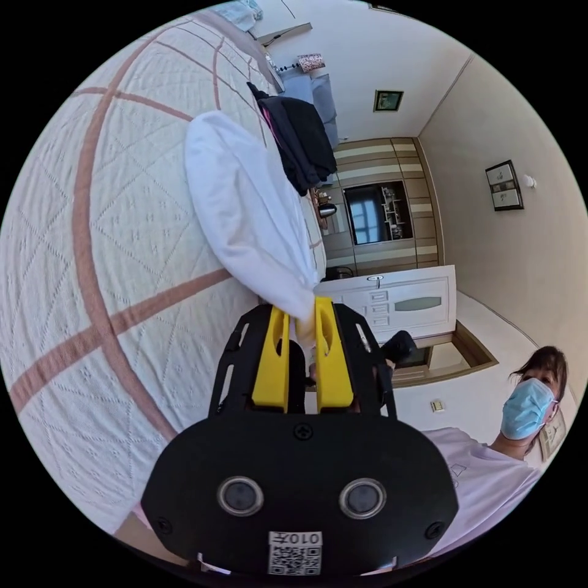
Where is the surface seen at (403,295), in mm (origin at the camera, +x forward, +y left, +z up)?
(1723, -1223, 53)

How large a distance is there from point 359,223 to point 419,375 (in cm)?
294.8

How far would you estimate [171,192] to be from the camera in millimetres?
97

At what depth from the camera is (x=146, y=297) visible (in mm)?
82

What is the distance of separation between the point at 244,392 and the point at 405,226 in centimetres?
370.1

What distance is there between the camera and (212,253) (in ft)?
0.470

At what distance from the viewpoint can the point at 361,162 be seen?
2480 millimetres

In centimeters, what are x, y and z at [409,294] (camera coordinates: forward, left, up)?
(169.9, -128.5, 6.7)

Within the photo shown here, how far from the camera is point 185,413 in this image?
0.099 metres

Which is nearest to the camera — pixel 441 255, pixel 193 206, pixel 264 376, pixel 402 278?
pixel 264 376

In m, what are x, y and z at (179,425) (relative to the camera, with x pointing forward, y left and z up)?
(0.090, 0.088, -0.095)

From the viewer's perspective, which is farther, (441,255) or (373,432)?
(441,255)

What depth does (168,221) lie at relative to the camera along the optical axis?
3.85 inches

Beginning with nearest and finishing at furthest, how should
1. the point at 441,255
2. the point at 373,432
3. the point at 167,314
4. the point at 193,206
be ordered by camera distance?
the point at 373,432, the point at 167,314, the point at 193,206, the point at 441,255

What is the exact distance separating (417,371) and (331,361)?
3.375 metres

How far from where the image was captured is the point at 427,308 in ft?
5.412

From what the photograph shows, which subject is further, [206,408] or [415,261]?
[415,261]

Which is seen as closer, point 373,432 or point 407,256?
point 373,432

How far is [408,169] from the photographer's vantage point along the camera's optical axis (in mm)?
2249

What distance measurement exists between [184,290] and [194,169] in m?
0.108

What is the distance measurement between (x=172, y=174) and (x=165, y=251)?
0.067m

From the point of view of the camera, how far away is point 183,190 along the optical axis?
4.22 inches

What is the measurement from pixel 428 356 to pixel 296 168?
3.372 meters
